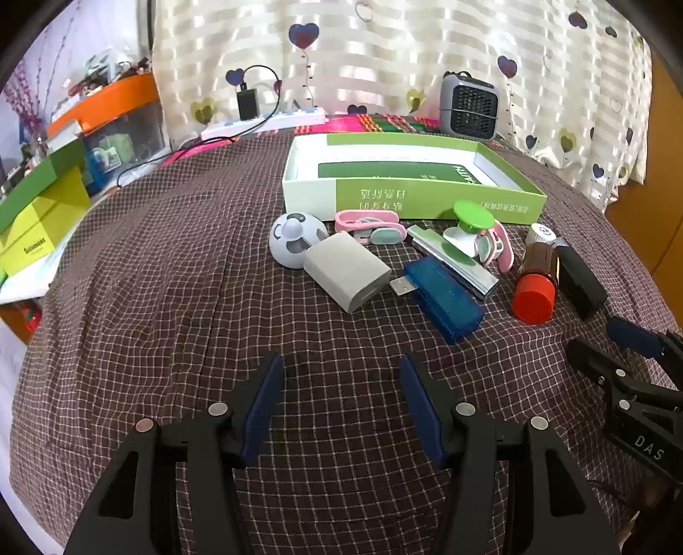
Estimate how far from the lens the surface at [481, 166] is. In inches, please. No need to be exact. Answer in JSON. -> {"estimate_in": 11}
How far is the surface at [450, 242] from where the picture was taken? In inches, please. No need to be exact. Answer in JSON. -> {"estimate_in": 7}
Tell me how far it is between the surface at [481, 166] and the surface at [159, 284]. In inches, please. No need to be exact. Answer in JSON. -> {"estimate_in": 15}
At what distance from the camera does the surface at [209, 180] appear? In inches, please. No need to be exact. Answer in JSON. -> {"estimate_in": 11}
Measure how far the surface at [271, 110] and the surface at [209, 180] are from each other. In inches, please. No need to be exact. Answer in JSON. -> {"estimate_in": 14}
depth from camera for the surface at [271, 110]
In inches, please. No need to be exact. Answer in JSON. -> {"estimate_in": 19}
